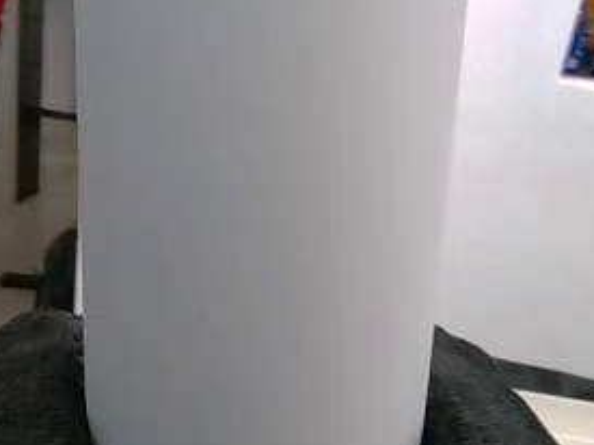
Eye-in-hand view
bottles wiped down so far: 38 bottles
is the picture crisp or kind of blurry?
it's kind of blurry, with soft edges and not much fine detail.
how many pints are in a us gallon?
8 pints
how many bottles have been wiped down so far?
38 bottles have been wiped down so far.
Could you estimate how far the spot at pixel 109,70 is from the camera?
2.6 inches
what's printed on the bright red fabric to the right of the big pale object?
the fabric there is dark, nearly black, not bright red, and no print shows on it.
How far away does the spot at pixel 24,392 sit from the point where this was shot?
3.0 inches
Would the spot @ 271,318 be more than 1 inch from the camera in this shot?
yes
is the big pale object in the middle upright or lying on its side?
it looks upright
i need the depth for the spot at pixel 420,214
2.7 inches
